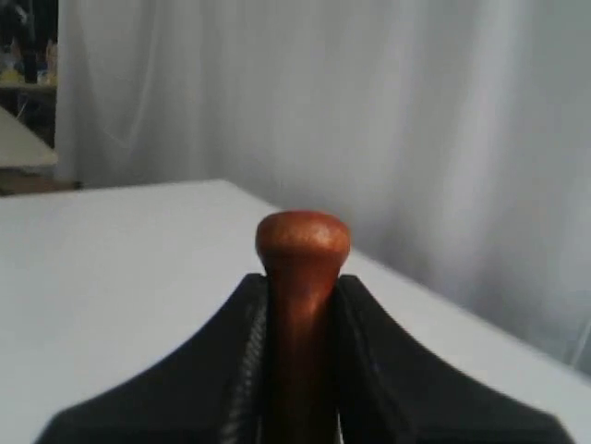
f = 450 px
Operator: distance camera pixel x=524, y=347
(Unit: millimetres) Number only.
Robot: 567
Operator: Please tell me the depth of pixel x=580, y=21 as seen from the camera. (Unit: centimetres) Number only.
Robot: 58.4
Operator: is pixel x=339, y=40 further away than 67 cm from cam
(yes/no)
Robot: Yes.
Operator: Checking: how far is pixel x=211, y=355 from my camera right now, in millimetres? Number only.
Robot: 76
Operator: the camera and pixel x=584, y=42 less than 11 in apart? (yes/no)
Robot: No.
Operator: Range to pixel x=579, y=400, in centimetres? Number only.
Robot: 48.2
